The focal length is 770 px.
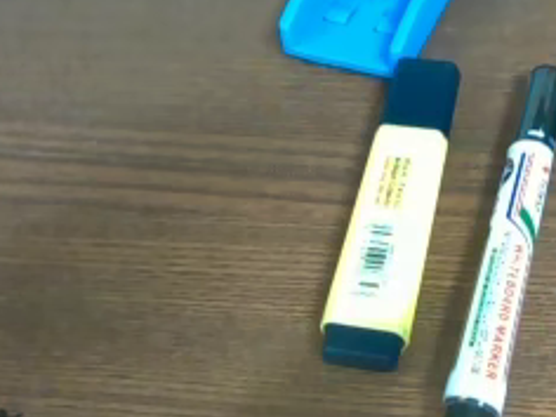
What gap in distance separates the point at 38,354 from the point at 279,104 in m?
0.122

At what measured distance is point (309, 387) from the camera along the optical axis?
22.6 centimetres

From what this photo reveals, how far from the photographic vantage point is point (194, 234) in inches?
10.49

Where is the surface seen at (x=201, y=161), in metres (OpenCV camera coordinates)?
(-0.027, -0.017, 0.286)

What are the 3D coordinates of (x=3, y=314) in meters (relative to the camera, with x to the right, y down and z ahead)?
(-0.086, 0.034, 0.261)

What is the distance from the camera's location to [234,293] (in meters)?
0.250

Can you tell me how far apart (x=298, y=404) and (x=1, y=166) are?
15.1 cm

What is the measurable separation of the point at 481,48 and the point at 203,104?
0.370 feet

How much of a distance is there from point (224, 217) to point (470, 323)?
0.311ft

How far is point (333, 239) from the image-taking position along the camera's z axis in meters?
0.256

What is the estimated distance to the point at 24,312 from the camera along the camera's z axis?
0.854 ft

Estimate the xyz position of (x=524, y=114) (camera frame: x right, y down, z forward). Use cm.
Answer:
(8.6, -3.3, 25.6)

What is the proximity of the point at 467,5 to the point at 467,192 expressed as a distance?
0.100 metres

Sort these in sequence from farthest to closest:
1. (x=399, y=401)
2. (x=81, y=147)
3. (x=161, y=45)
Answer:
(x=161, y=45) > (x=81, y=147) > (x=399, y=401)

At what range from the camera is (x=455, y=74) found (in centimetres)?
26.6

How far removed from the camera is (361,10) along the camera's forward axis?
306 millimetres

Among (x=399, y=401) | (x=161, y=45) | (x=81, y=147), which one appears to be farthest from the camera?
(x=161, y=45)

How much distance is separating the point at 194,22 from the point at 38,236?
0.116 meters

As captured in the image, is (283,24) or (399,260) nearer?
(399,260)

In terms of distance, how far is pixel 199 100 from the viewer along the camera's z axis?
12.03 inches

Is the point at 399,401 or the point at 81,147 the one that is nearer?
the point at 399,401

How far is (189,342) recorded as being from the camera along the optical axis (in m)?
0.242
